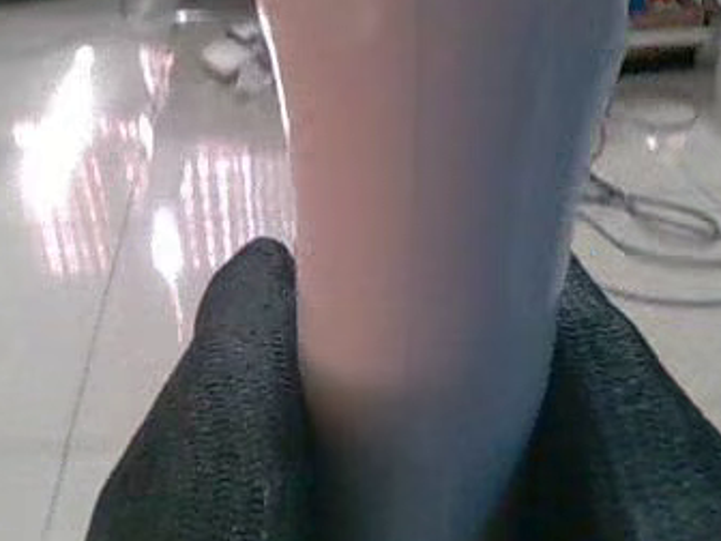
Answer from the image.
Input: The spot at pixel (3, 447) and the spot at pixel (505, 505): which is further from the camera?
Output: It would be the spot at pixel (3, 447).
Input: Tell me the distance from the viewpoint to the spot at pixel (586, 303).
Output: 79 mm from the camera.
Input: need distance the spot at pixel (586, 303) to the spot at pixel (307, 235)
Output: That's roughly 29 mm.
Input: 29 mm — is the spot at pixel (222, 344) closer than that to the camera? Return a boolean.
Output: False
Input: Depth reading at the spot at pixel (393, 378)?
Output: I'd say 64 mm.
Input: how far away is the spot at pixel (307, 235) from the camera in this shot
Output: About 64 mm from the camera.
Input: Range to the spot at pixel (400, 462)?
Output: About 68 mm.
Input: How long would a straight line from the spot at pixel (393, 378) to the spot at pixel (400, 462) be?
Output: Approximately 8 mm.
